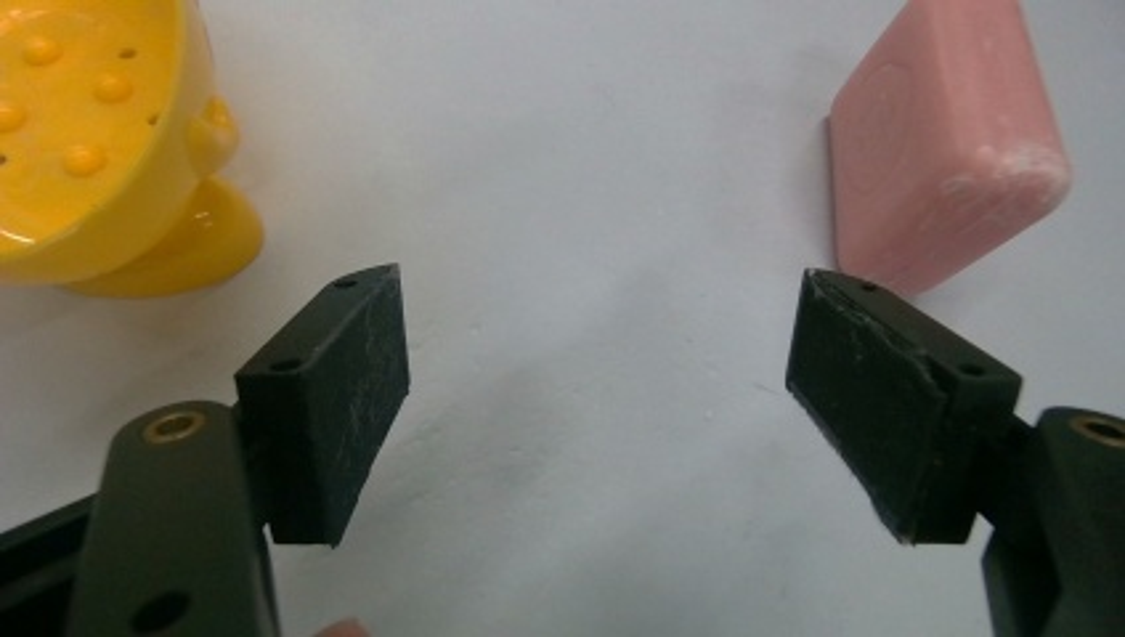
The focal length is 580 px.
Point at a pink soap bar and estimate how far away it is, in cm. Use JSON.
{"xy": [951, 168], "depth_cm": 13.0}
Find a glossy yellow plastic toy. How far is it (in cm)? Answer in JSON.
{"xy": [126, 224], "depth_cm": 9.5}
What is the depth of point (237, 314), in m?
0.141
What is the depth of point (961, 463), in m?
0.073
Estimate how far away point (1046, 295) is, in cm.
18.2
